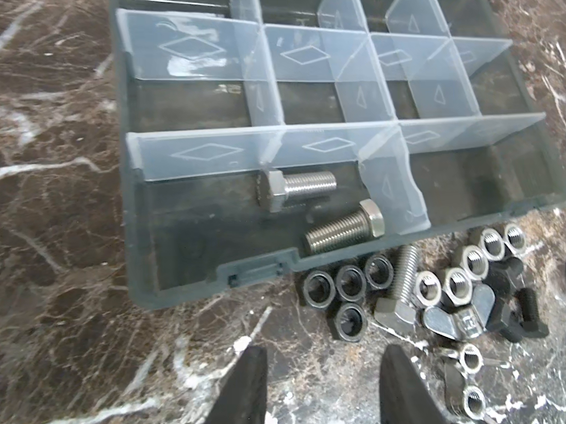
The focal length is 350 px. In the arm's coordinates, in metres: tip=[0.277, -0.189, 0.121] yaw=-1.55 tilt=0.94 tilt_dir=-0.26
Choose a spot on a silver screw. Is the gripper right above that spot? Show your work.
Silver screw: at (362, 226)
Spot straight below the gripper: (245, 354)
Error right in the image ≈ 0.063 m
Error up in the image ≈ 0.067 m
Image right, in the arm's axes = (cos(yaw), sin(yaw)) = (cos(-1.55), sin(-1.55)) = (0.021, -1.000)
Image up, in the arm's axes = (-sin(yaw), cos(yaw)) = (1.000, 0.021)
Move = error right × image right + error up × image up = 0.063 × (0.021, -1.000) + 0.067 × (1.000, 0.021) = (0.068, -0.062) m
New position = tip + move = (0.277, -0.189) + (0.068, -0.062) = (0.345, -0.251) m
Length of the move = √(0.068² + (-0.062)²) = 0.092 m
Lined up (within 0.02 m)? 0.092 ≥ 0.02, so no
